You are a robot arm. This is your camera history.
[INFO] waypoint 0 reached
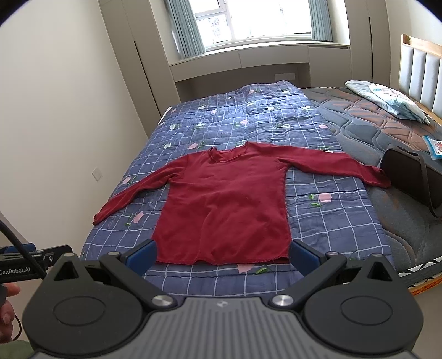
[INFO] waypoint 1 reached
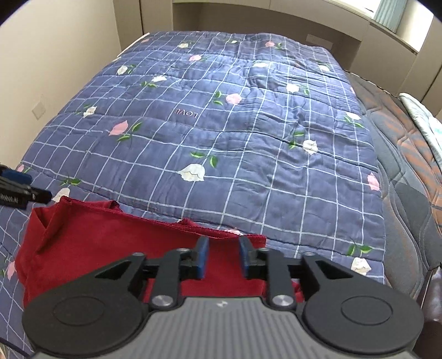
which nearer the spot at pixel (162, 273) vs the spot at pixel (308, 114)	The spot at pixel (162, 273).
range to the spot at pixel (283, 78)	588 mm.
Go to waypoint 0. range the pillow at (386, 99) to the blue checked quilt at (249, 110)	964 mm.
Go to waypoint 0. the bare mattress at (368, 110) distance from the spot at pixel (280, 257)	1162 mm.
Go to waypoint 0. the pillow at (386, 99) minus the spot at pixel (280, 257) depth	477 mm.
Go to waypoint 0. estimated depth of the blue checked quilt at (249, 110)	1158 mm.
